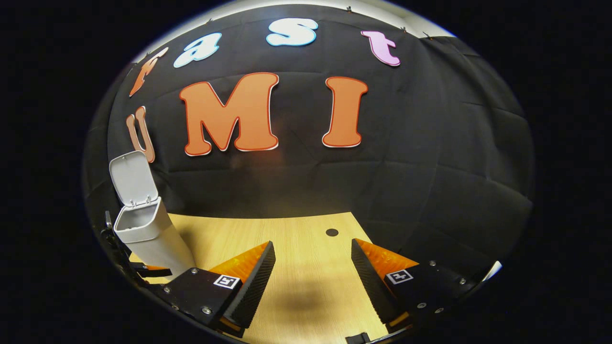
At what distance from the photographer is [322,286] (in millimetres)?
311

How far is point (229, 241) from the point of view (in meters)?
0.454

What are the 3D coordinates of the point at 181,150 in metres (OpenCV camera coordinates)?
(-0.431, -0.102, 0.393)

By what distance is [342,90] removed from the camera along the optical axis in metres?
0.437

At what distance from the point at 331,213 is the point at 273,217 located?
25.6 centimetres

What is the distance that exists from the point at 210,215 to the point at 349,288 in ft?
1.974

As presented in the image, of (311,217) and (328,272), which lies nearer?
(328,272)

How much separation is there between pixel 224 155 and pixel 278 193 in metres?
0.246

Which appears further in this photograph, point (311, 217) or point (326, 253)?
point (311, 217)

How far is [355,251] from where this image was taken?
0.131 meters

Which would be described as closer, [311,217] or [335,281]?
[335,281]

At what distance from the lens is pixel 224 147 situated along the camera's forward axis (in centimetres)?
43.2

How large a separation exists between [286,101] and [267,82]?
0.310 ft

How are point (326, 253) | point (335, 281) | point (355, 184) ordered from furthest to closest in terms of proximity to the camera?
point (355, 184)
point (326, 253)
point (335, 281)

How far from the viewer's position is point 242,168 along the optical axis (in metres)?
0.485

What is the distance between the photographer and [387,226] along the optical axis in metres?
0.703

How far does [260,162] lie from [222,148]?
0.140 metres

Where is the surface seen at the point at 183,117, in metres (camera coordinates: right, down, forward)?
(-0.402, -0.217, 0.345)

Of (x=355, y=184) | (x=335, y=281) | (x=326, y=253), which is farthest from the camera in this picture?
(x=355, y=184)

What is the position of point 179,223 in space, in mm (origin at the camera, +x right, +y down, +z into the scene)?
(-573, 243, 481)

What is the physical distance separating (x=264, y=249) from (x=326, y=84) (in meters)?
0.522

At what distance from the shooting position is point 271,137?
1.506 ft

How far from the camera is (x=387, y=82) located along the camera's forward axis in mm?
453
